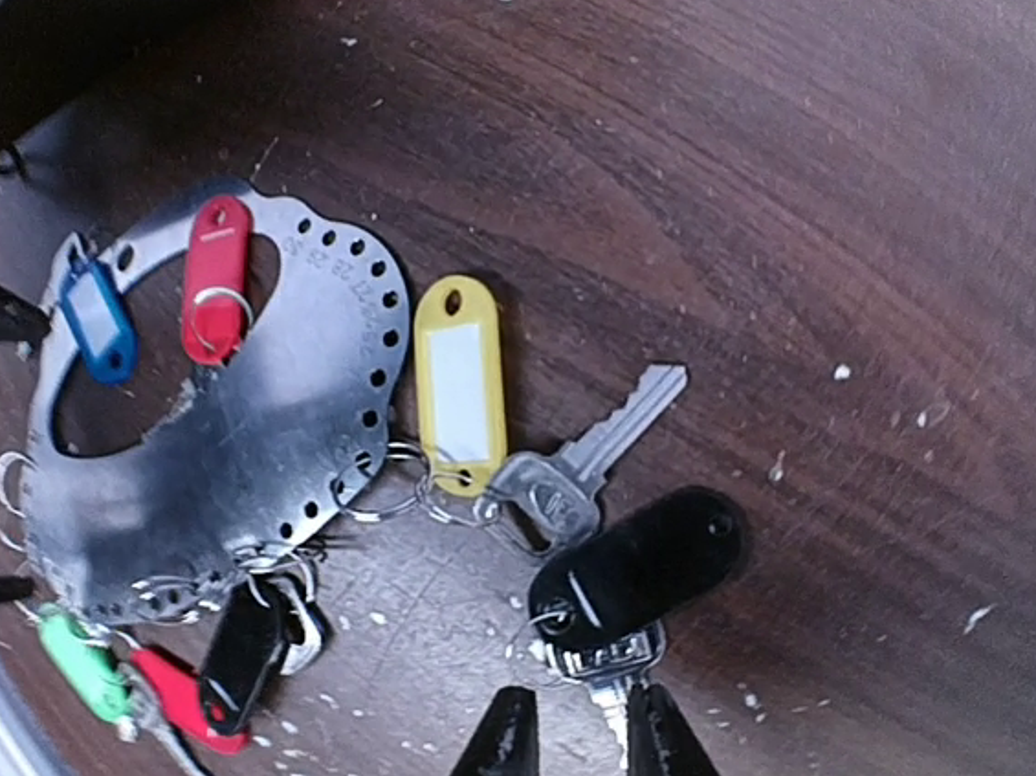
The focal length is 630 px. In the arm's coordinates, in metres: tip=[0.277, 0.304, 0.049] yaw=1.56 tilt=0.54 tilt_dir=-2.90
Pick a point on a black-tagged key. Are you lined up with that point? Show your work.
Black-tagged key: at (640, 564)
Going straight down, the gripper lands at: (604, 652)
Offset right in the picture ≈ 0.008 m
Offset up in the picture ≈ 0.019 m
Picture right, in the arm's axes = (cos(yaw), sin(yaw)) = (cos(1.56), sin(1.56)) = (0.011, 1.000)
Picture up, in the arm's axes = (-sin(yaw), cos(yaw)) = (-1.000, 0.011)
Move = offset right × picture right + offset up × picture up = 0.008 × (0.011, 1.000) + 0.019 × (-1.000, 0.011) = (-0.019, 0.008) m
Goal = tip + move = (0.277, 0.304) + (-0.019, 0.008) = (0.258, 0.312) m
Length of the move = √((-0.019)² + 0.008²) = 0.021 m
Lined up (within 0.02 m)? 0.021 ≥ 0.02, so no
